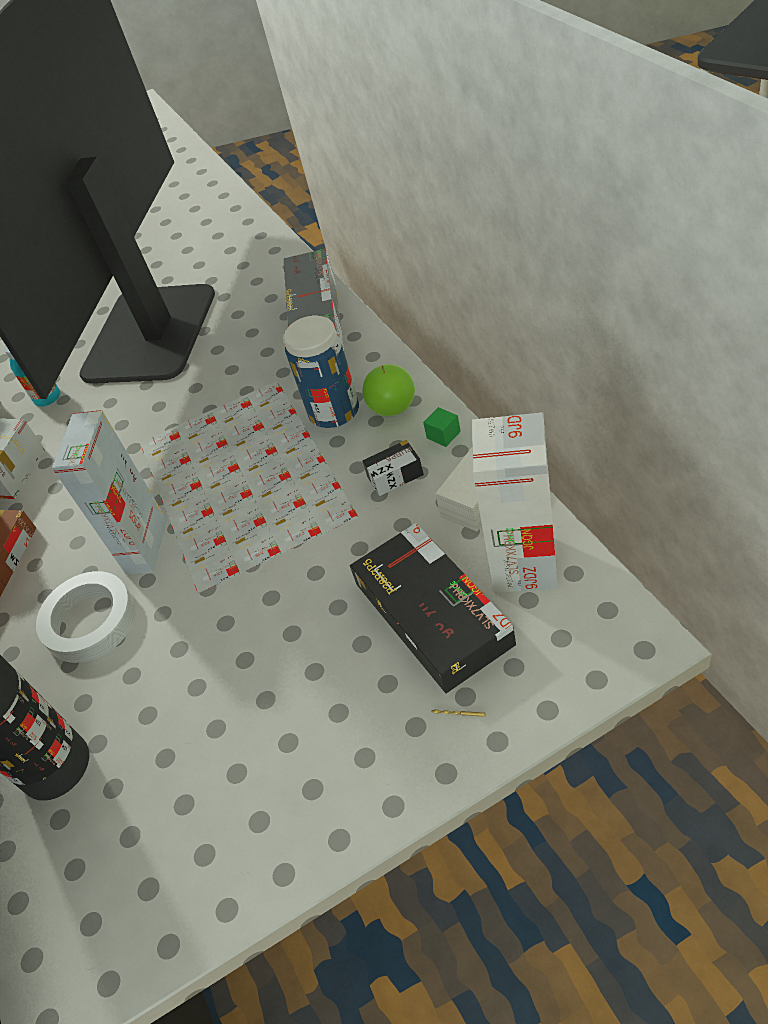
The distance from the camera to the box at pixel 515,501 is 34 inches.
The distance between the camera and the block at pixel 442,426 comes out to 44 inches.
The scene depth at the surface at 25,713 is 33 inches.
